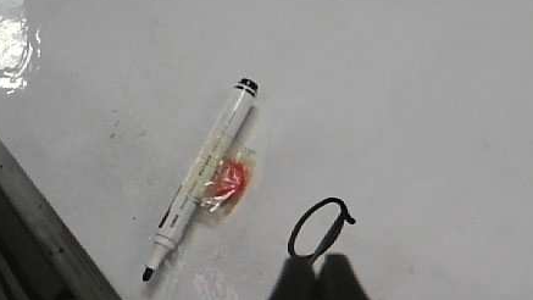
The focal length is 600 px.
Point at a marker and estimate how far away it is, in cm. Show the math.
Position in the image: (186, 203)
Edges: (144, 279), (251, 81)
Span in the image = √((251 - 144)² + (279 - 81)²) = 225 px
Physical span ≈ 14.6 cm
Depth = focal length × physical span / span in the image = 600 × 14.6 / 225 = 38.9 cm
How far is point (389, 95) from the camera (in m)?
0.373
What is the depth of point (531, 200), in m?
0.308
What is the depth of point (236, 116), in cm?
40.5
